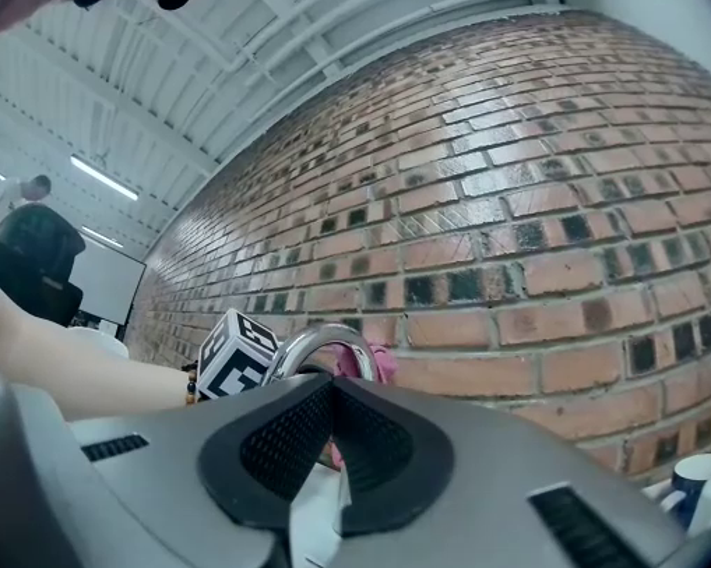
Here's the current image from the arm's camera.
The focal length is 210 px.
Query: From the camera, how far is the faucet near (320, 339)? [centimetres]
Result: ~18.3 cm
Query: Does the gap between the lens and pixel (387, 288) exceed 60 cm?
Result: no
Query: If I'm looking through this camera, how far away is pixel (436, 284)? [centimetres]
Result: ~31.3 cm
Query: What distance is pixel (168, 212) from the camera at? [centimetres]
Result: ~269.4 cm
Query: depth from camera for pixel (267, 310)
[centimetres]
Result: ~48.3 cm
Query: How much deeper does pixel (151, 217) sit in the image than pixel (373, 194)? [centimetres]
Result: ~232.4 cm
